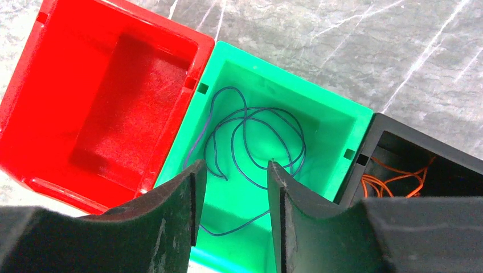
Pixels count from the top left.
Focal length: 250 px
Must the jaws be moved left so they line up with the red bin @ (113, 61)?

Yes

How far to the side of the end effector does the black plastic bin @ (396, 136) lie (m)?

The sideways correction needed to align the end effector with the black plastic bin @ (396, 136) is 0.113 m right.

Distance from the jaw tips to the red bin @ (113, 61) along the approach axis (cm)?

Along the gripper's pointing direction, the red bin @ (113, 61) lies ahead of the fingertips by 13.3 cm.

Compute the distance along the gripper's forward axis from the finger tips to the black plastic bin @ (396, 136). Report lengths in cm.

The forward distance from the fingertips along the tool axis to the black plastic bin @ (396, 136) is 3.0 cm.

